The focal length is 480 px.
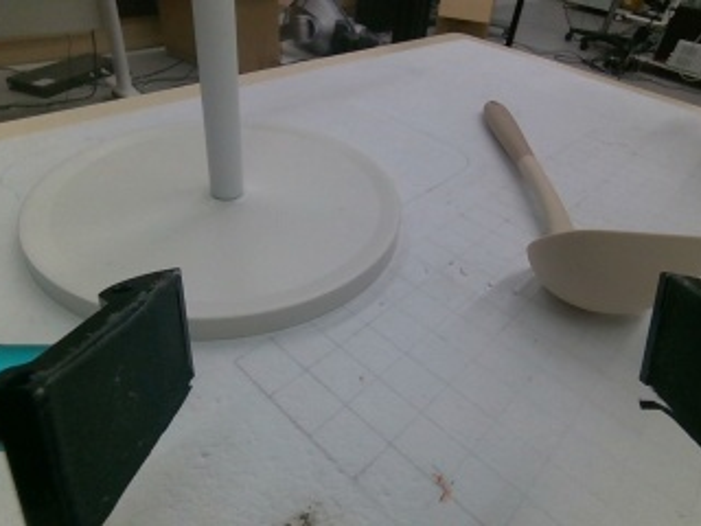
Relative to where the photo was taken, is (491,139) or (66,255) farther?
(491,139)

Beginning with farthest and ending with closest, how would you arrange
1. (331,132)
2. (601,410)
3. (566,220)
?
1. (331,132)
2. (566,220)
3. (601,410)

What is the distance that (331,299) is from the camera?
229 millimetres

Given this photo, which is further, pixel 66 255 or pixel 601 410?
pixel 66 255

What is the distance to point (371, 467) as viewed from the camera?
0.558ft

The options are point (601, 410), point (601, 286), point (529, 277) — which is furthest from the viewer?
point (529, 277)

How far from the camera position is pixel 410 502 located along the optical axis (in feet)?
0.530

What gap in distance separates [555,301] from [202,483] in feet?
0.626

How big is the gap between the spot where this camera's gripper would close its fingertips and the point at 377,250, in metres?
0.143

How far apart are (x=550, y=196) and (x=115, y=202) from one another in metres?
0.267

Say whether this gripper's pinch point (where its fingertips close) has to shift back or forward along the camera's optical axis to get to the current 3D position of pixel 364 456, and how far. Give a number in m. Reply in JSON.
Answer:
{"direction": "forward", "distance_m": 0.060}

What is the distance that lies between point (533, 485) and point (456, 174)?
23.6cm

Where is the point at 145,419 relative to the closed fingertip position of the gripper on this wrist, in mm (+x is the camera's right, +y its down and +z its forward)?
(-46, 17, -37)

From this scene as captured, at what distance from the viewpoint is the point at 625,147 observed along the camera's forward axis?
427 millimetres

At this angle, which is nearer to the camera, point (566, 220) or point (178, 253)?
point (178, 253)

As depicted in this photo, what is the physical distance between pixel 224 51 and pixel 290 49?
2.410 meters

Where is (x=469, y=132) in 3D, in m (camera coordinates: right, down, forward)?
(0.106, -0.116, 0.418)

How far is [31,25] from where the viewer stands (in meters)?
1.622

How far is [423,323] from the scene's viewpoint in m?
0.230

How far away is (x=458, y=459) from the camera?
0.176m

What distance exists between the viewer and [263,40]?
2184 mm

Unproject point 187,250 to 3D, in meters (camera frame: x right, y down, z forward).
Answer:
(-0.081, -0.006, 0.239)

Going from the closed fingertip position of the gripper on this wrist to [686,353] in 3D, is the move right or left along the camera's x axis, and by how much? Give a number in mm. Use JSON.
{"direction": "right", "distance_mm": 47}

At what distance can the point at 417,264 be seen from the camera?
0.265 metres

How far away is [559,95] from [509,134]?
0.643 ft

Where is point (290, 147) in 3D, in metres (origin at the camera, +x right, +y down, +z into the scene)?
(-0.042, -0.081, 0.338)

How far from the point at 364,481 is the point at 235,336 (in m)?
0.084
